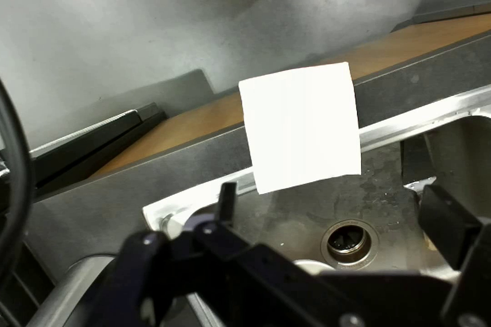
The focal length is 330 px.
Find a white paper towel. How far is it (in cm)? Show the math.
Position in the image: (298, 100)
Endpoints: (292, 69), (312, 181)
Apparent size = √((312 − 292)² + (181 − 69)²) = 114 px
Physical size ≈ 15.0 cm
Depth = focal length × physical size / apparent size = 330 × 15.0 / 114 = 43.4 cm
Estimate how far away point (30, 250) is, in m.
0.493
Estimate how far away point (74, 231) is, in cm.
48.4
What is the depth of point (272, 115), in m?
0.429
